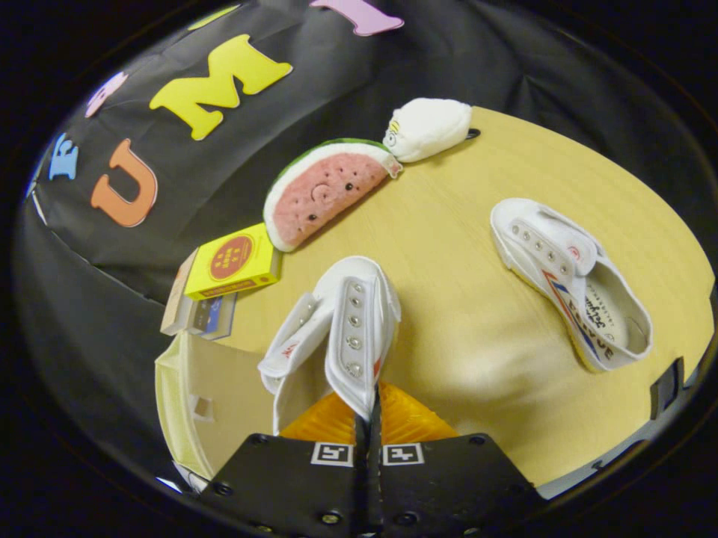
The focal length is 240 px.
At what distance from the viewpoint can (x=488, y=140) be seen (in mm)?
372

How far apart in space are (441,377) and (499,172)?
370 mm

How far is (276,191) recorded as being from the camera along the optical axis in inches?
16.26

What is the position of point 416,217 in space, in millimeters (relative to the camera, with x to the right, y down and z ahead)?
(91, -97, 374)

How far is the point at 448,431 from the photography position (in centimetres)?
7.6

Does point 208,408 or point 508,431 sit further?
point 208,408

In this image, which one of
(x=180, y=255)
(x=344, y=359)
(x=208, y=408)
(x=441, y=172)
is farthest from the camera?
(x=180, y=255)

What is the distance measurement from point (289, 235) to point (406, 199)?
0.778 feet

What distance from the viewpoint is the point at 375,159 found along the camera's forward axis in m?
0.411

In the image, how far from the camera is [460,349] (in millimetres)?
236

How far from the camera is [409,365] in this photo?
260 mm

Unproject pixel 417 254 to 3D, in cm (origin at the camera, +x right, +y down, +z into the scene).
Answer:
(8.3, -2.4, 33.6)

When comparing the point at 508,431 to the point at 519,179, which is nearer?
the point at 508,431

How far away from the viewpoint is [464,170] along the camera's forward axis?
0.367m

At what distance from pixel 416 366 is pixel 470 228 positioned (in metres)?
0.223

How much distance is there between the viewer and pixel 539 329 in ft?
0.632

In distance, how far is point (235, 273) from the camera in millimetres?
477

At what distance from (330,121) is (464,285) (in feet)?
1.946

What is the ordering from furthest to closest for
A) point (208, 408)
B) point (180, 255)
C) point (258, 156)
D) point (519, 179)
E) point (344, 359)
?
point (180, 255), point (258, 156), point (519, 179), point (208, 408), point (344, 359)

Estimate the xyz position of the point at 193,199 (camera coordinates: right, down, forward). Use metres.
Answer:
(-0.528, -0.251, 0.595)

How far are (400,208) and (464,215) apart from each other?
120mm

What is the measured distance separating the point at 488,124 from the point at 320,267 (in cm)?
53.8
